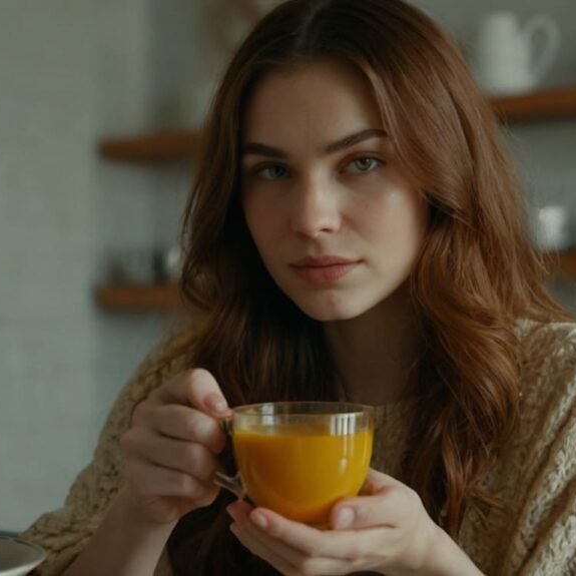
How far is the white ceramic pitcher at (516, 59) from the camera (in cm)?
294.7
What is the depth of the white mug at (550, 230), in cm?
288.5
